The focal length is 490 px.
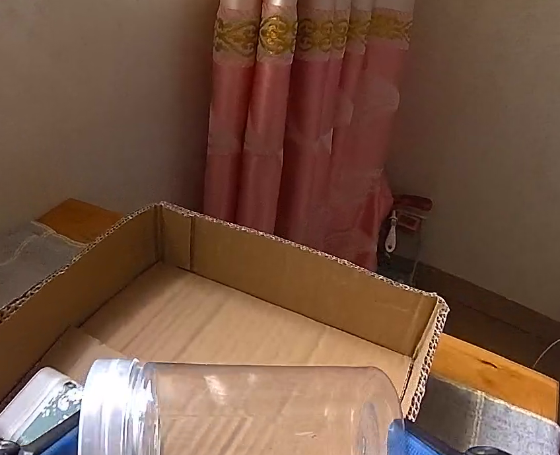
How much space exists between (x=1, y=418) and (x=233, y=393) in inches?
7.65

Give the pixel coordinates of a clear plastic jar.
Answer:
(242, 448)

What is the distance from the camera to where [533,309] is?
51.00 inches

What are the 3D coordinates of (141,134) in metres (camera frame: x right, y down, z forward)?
(-0.184, -0.130, 0.643)

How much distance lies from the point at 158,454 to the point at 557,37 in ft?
4.079

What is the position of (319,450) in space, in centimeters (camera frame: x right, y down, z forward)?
(1.0, 5.3, 10.9)

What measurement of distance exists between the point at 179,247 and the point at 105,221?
137 millimetres

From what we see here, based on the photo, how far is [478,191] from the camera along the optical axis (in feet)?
4.081

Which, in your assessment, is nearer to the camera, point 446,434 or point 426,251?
point 446,434

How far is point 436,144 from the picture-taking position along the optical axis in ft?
4.085

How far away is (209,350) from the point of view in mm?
355

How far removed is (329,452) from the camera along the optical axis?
0.110 m

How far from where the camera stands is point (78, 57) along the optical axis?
49.1 centimetres

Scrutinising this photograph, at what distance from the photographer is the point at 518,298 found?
4.293 ft

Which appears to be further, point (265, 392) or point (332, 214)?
point (332, 214)

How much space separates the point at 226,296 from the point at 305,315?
0.223 ft

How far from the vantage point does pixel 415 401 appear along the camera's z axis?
0.855 feet

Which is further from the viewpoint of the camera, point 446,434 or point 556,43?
point 556,43

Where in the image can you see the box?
(308, 276)
